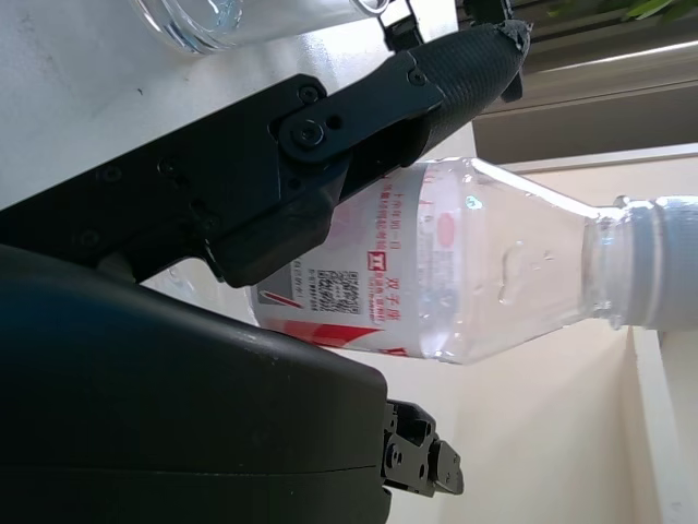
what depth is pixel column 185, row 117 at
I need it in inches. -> 6.6 in
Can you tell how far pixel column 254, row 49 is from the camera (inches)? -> 7.9 in
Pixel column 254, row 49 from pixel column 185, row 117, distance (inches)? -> 2.2 in
